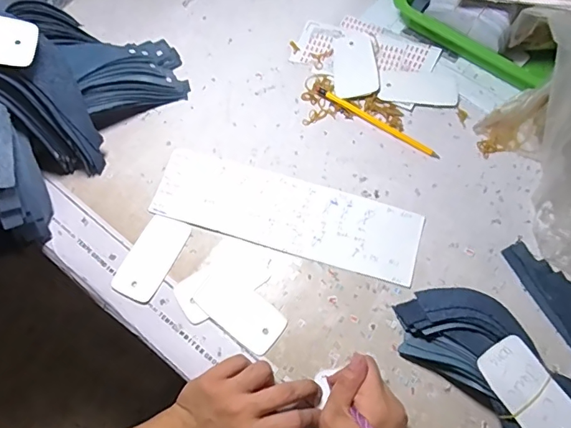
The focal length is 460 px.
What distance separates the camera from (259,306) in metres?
0.51

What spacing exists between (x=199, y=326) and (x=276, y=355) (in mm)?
90

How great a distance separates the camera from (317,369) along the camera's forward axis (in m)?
0.49

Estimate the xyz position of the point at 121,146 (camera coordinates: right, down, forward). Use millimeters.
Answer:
(-214, -88, 597)

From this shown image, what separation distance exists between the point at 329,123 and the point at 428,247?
202 mm

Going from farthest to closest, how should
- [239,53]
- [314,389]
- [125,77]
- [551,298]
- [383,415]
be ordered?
[239,53] > [125,77] > [551,298] > [314,389] > [383,415]

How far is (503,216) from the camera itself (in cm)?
55.3

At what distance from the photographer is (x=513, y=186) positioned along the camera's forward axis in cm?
56.4

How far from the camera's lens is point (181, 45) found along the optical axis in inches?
25.80

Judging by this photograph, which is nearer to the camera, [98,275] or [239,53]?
[98,275]

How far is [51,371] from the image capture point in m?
1.39

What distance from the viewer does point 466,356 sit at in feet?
1.48

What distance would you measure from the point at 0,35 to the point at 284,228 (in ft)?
1.13

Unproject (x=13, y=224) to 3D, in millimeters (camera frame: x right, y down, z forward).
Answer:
(-287, 11, 485)

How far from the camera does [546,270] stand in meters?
0.52

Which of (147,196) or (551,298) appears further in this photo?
(147,196)

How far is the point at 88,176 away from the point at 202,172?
0.478 feet

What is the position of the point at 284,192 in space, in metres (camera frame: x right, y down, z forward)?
(-0.002, -0.026, 0.563)

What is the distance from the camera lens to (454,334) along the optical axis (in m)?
0.47

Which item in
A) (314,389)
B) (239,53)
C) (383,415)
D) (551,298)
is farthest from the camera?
(239,53)

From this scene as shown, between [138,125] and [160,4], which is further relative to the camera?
[160,4]

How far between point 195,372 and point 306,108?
1.161ft

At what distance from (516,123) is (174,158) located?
0.43 metres
